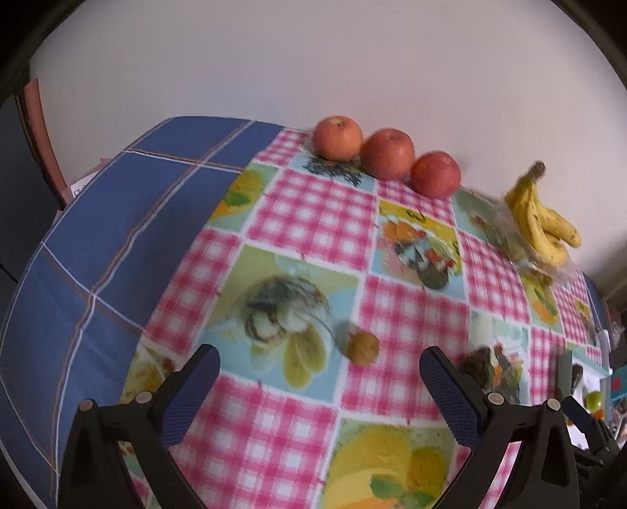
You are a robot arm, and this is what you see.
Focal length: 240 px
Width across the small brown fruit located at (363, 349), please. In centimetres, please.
2.4 cm.
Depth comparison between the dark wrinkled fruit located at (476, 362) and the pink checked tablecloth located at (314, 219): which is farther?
The pink checked tablecloth.
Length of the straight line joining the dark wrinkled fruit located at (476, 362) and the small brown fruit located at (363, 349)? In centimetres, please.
10.4 cm.
